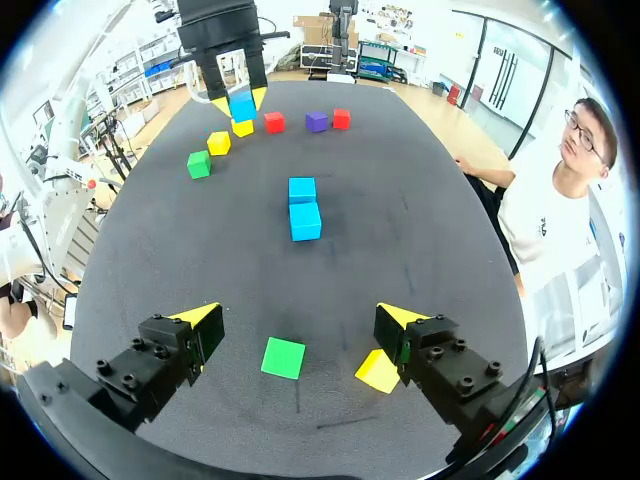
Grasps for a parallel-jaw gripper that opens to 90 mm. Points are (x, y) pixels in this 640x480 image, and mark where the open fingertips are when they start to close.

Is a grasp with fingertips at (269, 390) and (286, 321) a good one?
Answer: Yes

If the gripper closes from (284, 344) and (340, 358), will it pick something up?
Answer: No

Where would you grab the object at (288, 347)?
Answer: [[257, 350], [314, 363]]

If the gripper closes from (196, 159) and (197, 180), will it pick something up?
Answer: Yes

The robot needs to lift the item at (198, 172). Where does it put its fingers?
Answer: [[187, 171], [217, 164]]

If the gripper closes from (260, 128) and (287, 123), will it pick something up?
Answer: Yes

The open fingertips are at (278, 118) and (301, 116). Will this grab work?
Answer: No

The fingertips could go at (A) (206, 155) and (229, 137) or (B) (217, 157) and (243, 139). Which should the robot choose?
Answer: A

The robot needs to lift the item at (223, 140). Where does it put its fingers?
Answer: [[200, 150], [240, 147]]

